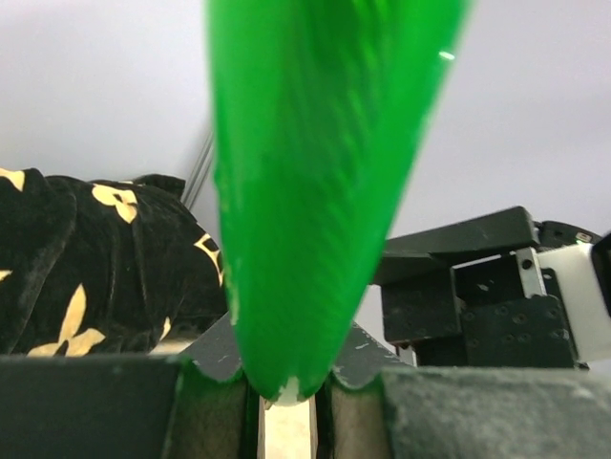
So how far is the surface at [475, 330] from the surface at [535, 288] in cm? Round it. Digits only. 4
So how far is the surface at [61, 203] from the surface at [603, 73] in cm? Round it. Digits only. 93
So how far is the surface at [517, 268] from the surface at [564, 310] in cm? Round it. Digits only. 3
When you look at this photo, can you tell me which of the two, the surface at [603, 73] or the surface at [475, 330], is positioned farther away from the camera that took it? surface at [603, 73]
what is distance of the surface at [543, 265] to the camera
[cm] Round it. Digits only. 24
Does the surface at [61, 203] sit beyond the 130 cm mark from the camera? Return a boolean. False
